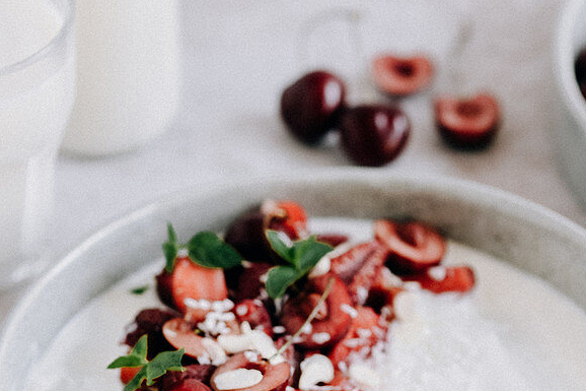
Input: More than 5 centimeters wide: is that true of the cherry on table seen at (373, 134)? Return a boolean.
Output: False
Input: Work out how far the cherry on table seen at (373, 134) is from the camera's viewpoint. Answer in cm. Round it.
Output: About 70 centimeters.
